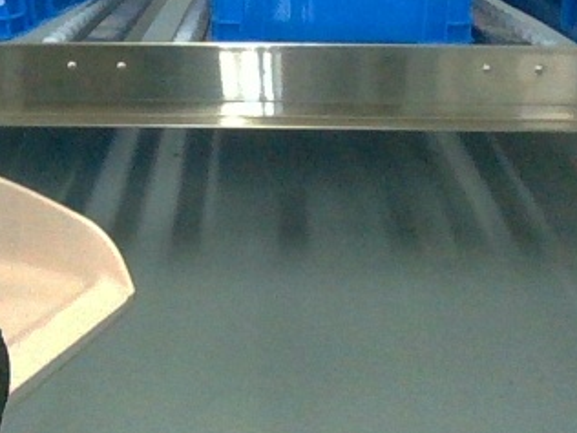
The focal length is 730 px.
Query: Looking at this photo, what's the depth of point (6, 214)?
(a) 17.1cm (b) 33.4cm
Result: b
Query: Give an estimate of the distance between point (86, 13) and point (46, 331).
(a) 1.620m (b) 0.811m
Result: b
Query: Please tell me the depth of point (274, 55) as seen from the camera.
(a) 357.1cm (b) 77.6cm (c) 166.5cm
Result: b
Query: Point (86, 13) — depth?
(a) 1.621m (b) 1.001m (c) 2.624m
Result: b
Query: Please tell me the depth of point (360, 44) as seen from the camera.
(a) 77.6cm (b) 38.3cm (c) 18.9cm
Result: a
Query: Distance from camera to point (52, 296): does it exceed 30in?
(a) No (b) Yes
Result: a
